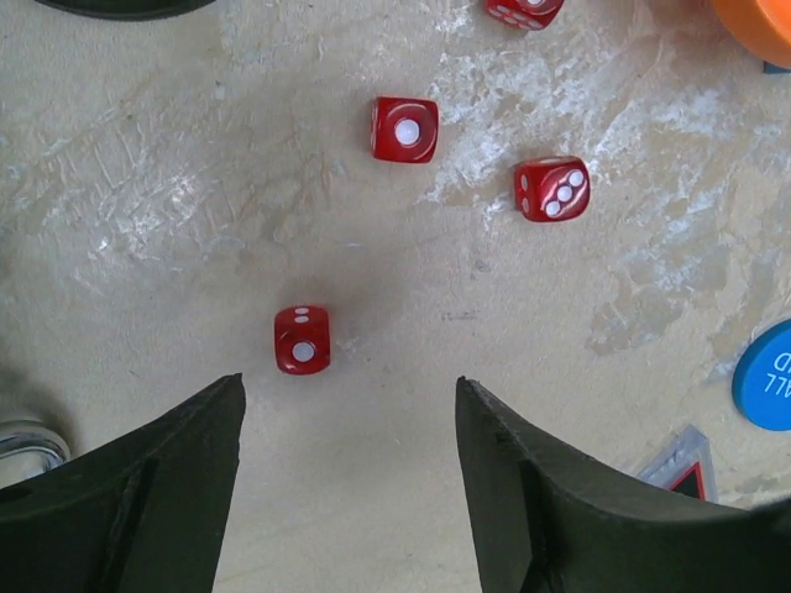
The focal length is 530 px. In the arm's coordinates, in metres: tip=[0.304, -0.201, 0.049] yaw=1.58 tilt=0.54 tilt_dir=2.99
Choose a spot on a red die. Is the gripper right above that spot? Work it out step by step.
Red die: pixel (403, 136)
Where the gripper would land: (343, 336)
Offset right in the image ≈ 0.017 m
Offset up in the image ≈ 0.067 m
Image right, in the arm's axes = (cos(yaw), sin(yaw)) = (cos(1.58), sin(1.58)) = (-0.009, 1.000)
Image up, in the arm's axes = (-sin(yaw), cos(yaw)) = (-1.000, -0.009)
Move = offset right × image right + offset up × image up = 0.017 × (-0.009, 1.000) + 0.067 × (-1.000, -0.009) = (-0.067, 0.016) m
Goal = tip + move = (0.304, -0.201) + (-0.067, 0.016) = (0.237, -0.185) m
Distance to move = √((-0.067)² + 0.016²) = 0.069 m
Lined up (within 0.02 m)? 0.069 ≥ 0.02, so no
